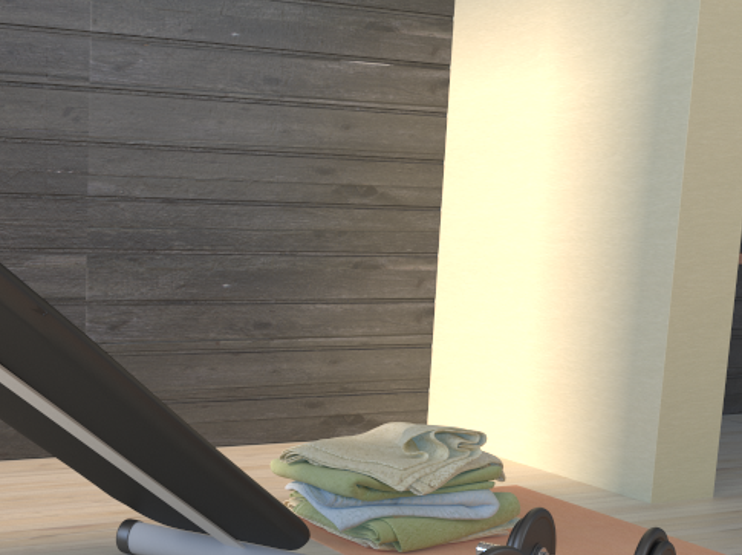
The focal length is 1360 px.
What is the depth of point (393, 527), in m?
2.747
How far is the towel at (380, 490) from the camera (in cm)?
279.8
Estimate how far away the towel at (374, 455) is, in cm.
277.7
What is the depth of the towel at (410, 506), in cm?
278.8
